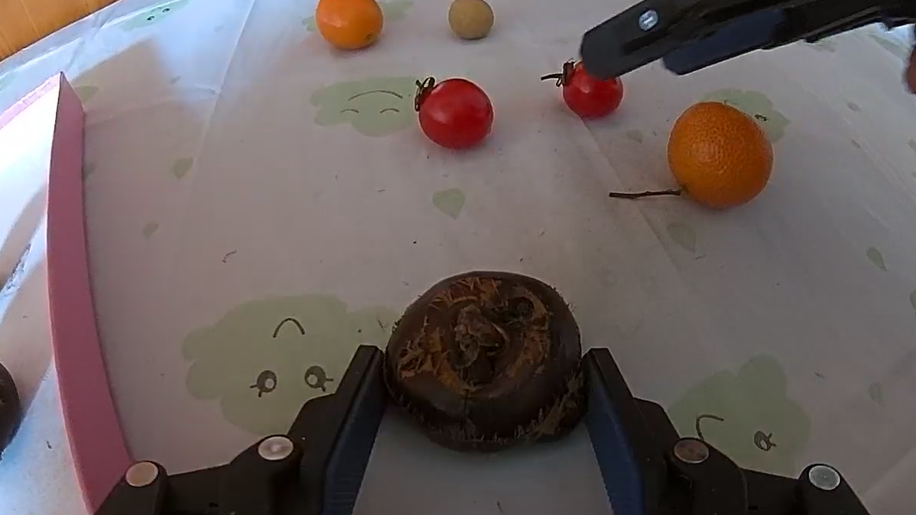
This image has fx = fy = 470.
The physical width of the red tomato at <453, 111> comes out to 2.8 centimetres.
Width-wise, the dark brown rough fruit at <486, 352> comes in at 4.8 centimetres.
